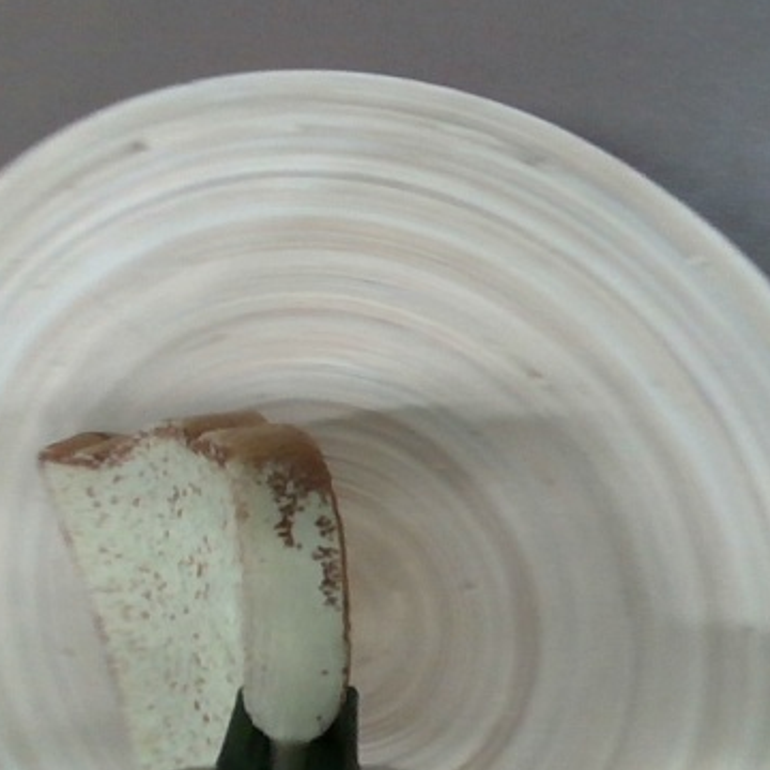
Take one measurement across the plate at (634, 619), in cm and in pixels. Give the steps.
Actual size ≈ 18.7 cm
Edges: (363, 749), (434, 86)
Size in pixels = √((434 − 363)² + (749 − 86)²) = 667 px
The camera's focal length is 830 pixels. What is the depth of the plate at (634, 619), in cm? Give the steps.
Depth = focal length × actual size / size in pixels = 830 × 18.7 / 667 = 23.3 cm
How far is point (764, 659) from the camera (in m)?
0.198
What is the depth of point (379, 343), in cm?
22.4
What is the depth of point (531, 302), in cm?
20.4
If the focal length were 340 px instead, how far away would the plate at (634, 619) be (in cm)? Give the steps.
Depth = focal length × actual size / size in pixels = 340 × 18.7 / 667 = 9.5 cm
